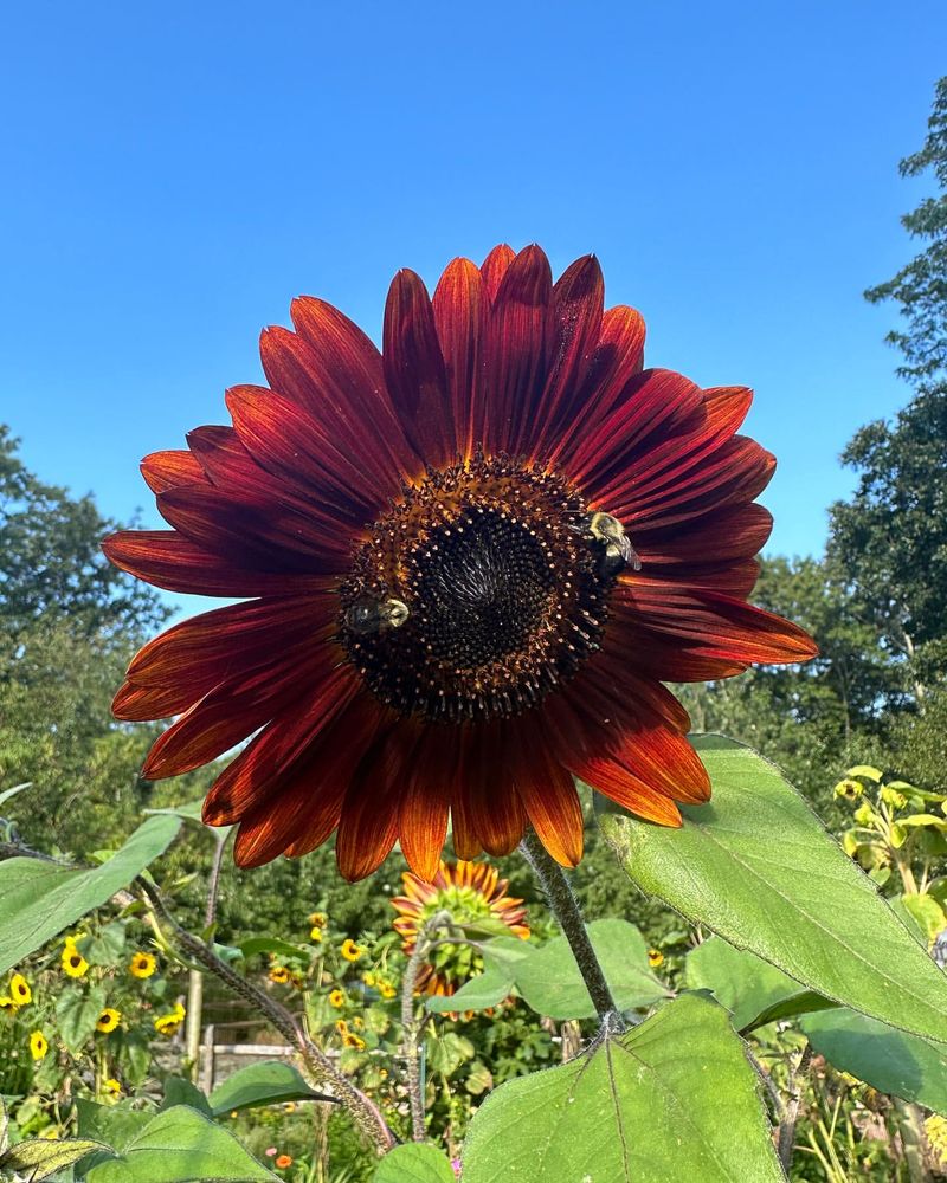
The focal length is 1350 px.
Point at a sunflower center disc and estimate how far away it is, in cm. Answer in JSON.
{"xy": [476, 593], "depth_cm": 29.6}
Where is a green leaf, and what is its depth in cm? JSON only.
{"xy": [566, 980], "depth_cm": 35.4}
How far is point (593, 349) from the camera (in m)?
0.272
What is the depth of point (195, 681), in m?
0.275
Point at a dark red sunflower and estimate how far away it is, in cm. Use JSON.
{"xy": [453, 571], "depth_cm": 29.7}
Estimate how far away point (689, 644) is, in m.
0.283
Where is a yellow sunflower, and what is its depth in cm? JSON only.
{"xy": [464, 909], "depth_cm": 76.5}
